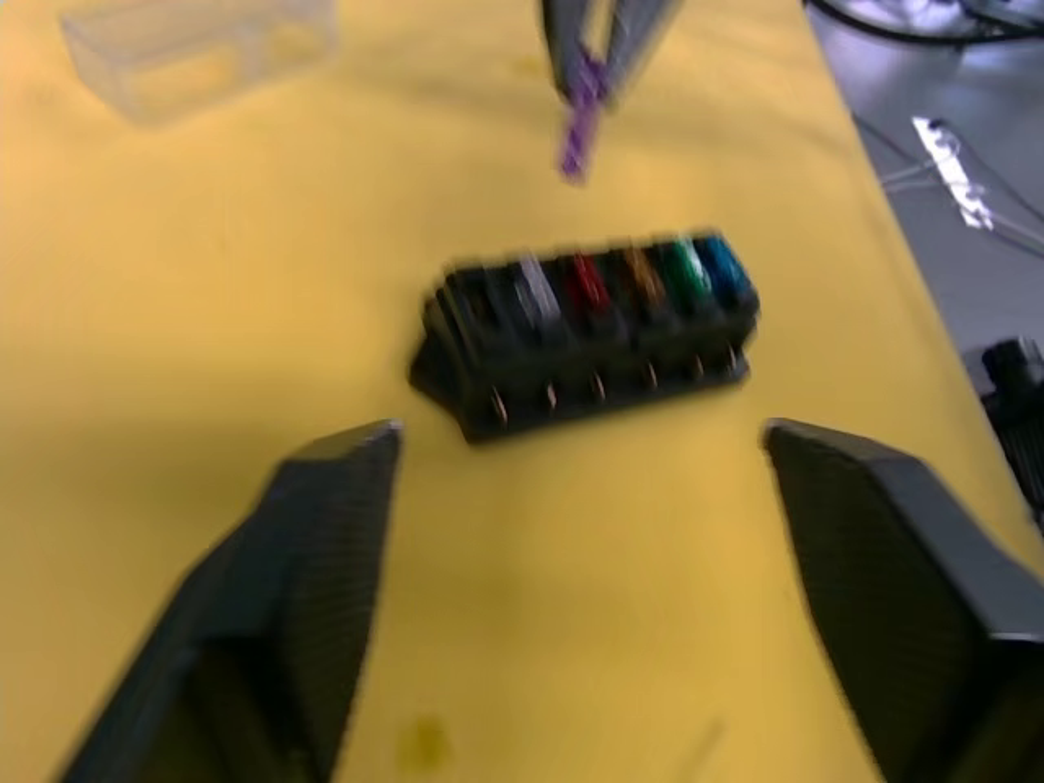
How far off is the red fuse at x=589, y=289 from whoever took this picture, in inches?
6.7
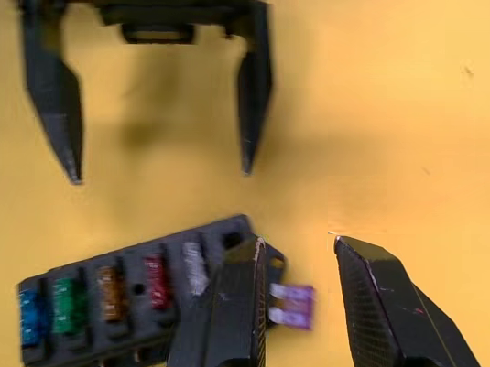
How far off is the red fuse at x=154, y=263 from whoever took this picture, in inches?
6.0
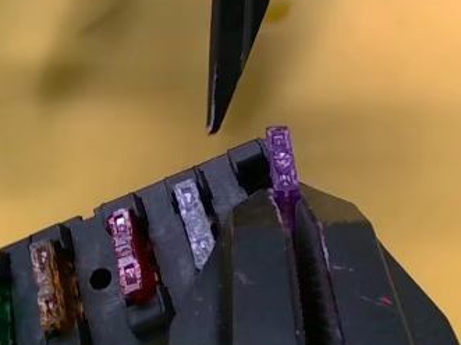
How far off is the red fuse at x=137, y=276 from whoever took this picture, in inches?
4.4
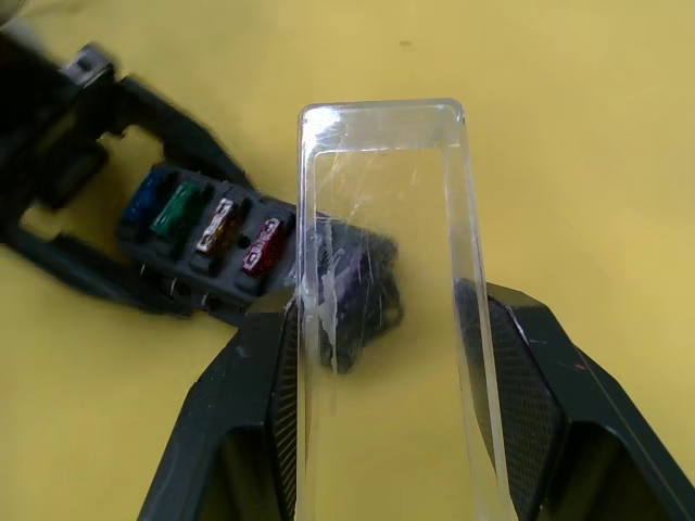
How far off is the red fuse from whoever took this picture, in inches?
5.9
